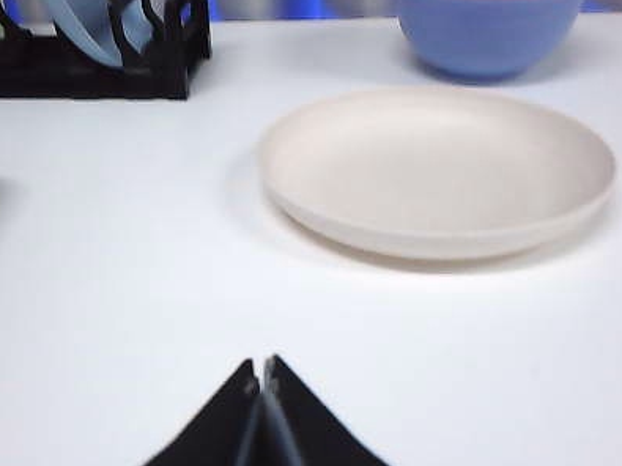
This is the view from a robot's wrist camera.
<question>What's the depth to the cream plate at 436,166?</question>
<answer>45.3 centimeters</answer>
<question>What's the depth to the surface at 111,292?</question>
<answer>35.1 centimeters</answer>
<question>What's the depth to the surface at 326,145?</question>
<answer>47.0 centimeters</answer>
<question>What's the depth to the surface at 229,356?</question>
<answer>31.1 centimeters</answer>
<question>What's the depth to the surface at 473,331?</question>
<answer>32.5 centimeters</answer>
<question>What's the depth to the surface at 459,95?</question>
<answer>49.9 centimeters</answer>
